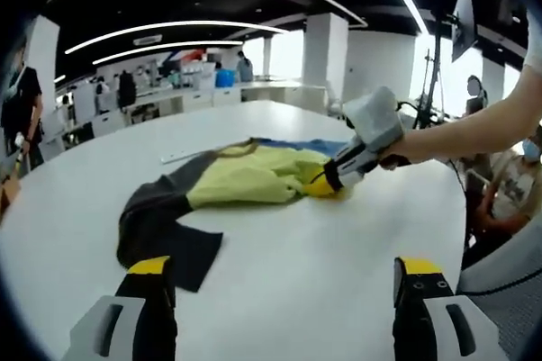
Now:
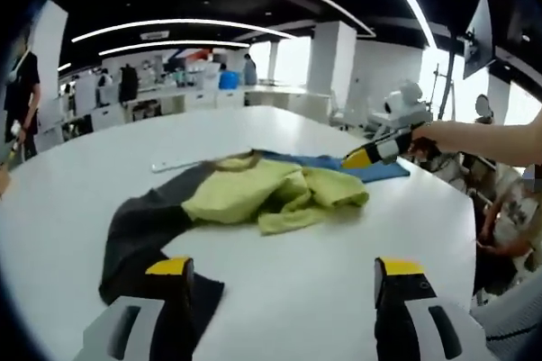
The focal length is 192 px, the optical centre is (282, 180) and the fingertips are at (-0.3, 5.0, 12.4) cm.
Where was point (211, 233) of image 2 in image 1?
[217, 211]
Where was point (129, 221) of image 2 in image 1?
[142, 206]
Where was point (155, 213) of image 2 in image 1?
[165, 199]
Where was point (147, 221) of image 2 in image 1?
[158, 205]
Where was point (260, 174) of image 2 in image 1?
[259, 158]
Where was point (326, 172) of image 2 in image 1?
[319, 154]
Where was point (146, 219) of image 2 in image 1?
[157, 204]
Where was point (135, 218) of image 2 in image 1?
[148, 203]
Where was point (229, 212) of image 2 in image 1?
[233, 194]
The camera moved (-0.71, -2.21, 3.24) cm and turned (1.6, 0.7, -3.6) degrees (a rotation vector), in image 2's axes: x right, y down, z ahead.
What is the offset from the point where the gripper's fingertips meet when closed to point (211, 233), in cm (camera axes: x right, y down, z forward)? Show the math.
In image 1: (217, 211)
Lens distortion: too large to triangulate
Depth by eye: about 23.3 cm
Right of the camera: about -9.4 cm
Down from the camera: about 7.0 cm
Offset = (right, down, depth) - fingertips = (-9.4, 7.0, 23.3) - (-0.3, 5.0, 12.4) = (-9.1, 2.0, 10.9) cm
Between the fingers? no
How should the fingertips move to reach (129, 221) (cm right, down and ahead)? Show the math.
In image 1: (142, 206)
Lens distortion: too large to triangulate
Depth by eye: about 20.0 cm
Right of the camera: about -21.6 cm
Down from the camera: about 5.7 cm
Offset = (right, down, depth) - fingertips = (-21.6, 5.7, 20.0) - (-0.3, 5.0, 12.4) = (-21.3, 0.7, 7.6) cm
Between the fingers? no
